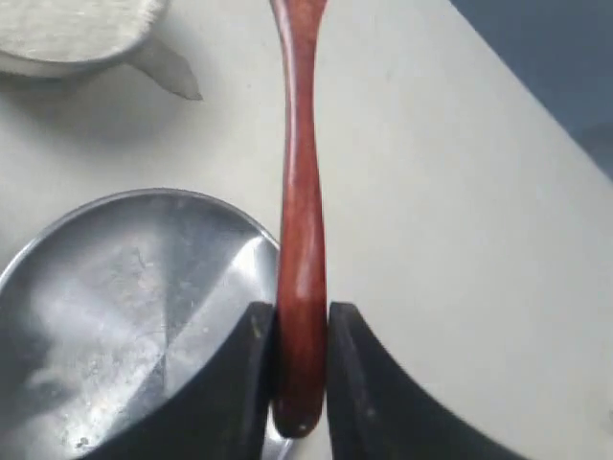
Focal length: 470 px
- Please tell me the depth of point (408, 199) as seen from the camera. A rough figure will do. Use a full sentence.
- Point (408, 199) has a depth from the camera of 45 cm.
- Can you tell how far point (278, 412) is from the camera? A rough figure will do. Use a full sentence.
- The depth of point (278, 412) is 11 cm.
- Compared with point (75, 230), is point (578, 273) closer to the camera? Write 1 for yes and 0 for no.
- 0
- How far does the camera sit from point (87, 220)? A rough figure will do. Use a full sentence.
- The distance from the camera to point (87, 220) comes out to 27 cm.
